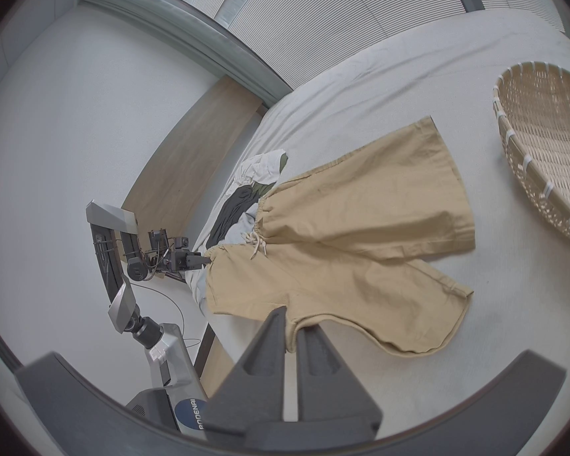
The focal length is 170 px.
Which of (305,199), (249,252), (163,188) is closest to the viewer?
(305,199)

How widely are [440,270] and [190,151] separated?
1.24 metres

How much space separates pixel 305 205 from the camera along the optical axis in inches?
13.59

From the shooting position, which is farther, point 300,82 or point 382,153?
point 300,82

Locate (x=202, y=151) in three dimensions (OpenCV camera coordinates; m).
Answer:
(-0.542, -0.494, 0.998)

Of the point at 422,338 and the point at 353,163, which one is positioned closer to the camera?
the point at 422,338

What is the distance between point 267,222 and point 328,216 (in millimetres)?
162

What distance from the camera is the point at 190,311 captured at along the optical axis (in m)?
1.05

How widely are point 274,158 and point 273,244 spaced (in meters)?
0.35

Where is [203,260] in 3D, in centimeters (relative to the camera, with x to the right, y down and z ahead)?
(-20.8, 8.3, 41.2)

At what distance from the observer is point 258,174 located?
630 millimetres

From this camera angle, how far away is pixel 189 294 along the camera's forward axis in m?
1.06

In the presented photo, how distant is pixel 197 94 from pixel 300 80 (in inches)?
30.84

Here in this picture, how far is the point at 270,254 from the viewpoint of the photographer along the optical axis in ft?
1.26

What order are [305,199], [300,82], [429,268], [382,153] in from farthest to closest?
[300,82] → [305,199] → [382,153] → [429,268]

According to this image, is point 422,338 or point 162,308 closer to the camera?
point 422,338

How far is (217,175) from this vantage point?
108.2 cm

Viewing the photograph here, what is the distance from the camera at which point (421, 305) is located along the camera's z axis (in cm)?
15.3

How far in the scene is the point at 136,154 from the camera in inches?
30.89

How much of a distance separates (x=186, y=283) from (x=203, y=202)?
0.51 meters

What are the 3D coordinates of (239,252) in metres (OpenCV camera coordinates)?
(-0.110, 0.058, 0.405)

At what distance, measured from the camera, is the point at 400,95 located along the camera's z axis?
29.4cm

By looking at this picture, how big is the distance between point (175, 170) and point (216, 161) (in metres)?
0.27
